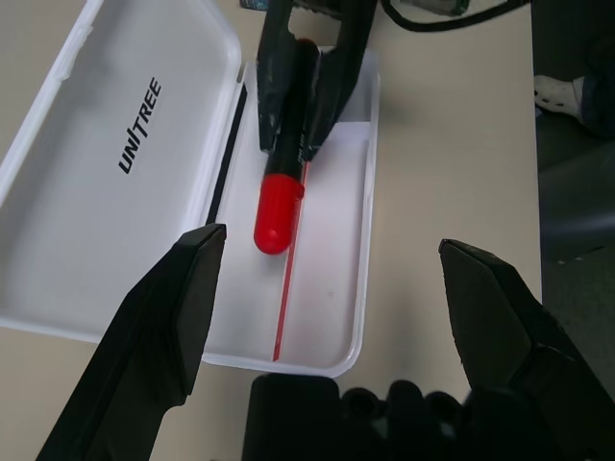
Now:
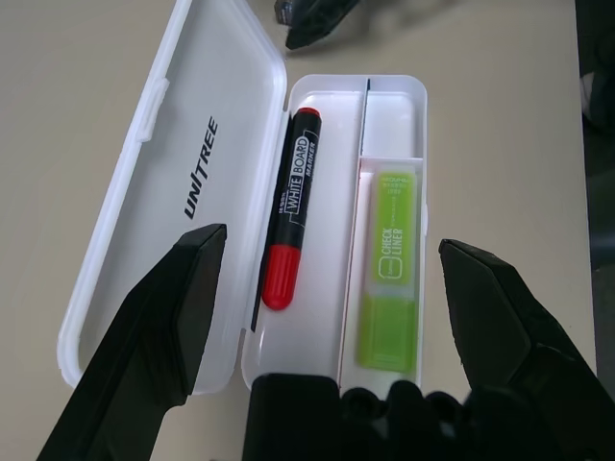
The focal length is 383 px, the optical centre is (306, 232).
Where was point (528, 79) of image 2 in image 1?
[481, 51]
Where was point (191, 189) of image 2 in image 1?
[127, 144]
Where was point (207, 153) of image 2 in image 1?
[147, 112]
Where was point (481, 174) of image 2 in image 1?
[431, 140]
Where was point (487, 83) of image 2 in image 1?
[440, 55]
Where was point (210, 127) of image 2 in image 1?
[152, 87]
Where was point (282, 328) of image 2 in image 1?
[223, 291]
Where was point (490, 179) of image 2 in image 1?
[439, 145]
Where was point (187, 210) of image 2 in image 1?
[122, 164]
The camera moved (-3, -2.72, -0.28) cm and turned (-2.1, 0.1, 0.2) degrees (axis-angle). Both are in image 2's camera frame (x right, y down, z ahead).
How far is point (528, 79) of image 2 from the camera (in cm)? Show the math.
In image 1: (481, 51)
Lens distortion: small
With the camera's turn undone = (481, 51) rotated by (2.1, -0.1, -0.2) degrees = (483, 33)
Shift in y = 33 − 79 = -46 px
Pixels from centre = 33 − 232 = -199 px
Depth = (focal length × move down − pixels from centre × move ahead) ÷ shift = (383 × (-2.72) − (-199) × (-0.28)) ÷ (-46) = (-1041.76 − 55.72) ÷ (-46) = -1097.48 ÷ (-46) = 23.9 cm
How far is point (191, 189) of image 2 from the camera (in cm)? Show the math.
In image 1: (127, 144)
Lens distortion: small
With the camera's turn undone = (127, 144) rotated by (2.1, -0.1, -0.2) degrees = (124, 130)
Shift in x = 124 − 191 = -67 px
Pixels from centre = 124 − 306 = -182 px
Depth = (focal length × move right − pixels from centre × move ahead) ÷ shift = (383 × (-3) − (-182) × (-0.28)) ÷ (-67) = (-1149 − 50.96) ÷ (-67) = -1199.96 ÷ (-67) = 17.9 cm
